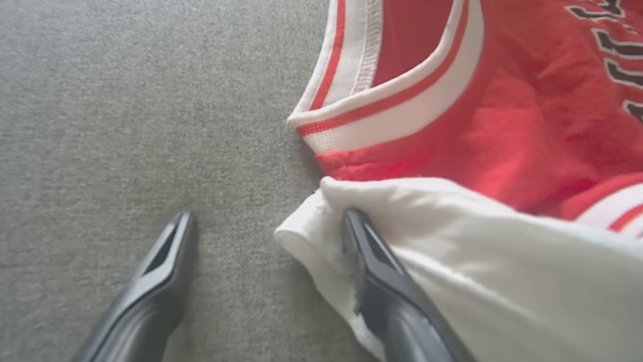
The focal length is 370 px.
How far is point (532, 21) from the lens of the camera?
0.543 ft

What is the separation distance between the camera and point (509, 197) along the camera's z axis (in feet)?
0.369

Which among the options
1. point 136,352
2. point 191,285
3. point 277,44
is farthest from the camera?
point 277,44

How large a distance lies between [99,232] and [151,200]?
1.5cm

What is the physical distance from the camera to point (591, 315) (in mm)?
85

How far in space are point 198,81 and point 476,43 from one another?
102 mm

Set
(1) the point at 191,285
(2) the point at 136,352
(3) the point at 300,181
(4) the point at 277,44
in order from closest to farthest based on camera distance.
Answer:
(2) the point at 136,352, (1) the point at 191,285, (3) the point at 300,181, (4) the point at 277,44

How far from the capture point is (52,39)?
0.360 feet

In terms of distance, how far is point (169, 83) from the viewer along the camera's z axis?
11.3cm

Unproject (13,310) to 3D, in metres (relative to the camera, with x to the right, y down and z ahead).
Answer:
(-0.071, 0.031, 0.076)

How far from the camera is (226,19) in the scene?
0.133 meters

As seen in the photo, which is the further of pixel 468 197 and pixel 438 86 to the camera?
pixel 438 86

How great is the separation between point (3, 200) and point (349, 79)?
10.8 centimetres

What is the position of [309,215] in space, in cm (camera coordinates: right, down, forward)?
(-0.4, 0.9, 10.2)

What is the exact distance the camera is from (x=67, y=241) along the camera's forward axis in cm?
8.5

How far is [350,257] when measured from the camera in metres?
0.095

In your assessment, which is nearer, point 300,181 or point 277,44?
point 300,181

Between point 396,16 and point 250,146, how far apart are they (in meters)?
0.072

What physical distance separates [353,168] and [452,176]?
0.101ft

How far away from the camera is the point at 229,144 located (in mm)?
109

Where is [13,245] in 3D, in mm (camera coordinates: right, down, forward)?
(-76, 17, 81)

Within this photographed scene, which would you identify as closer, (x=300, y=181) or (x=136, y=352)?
(x=136, y=352)

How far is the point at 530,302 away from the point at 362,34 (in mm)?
95
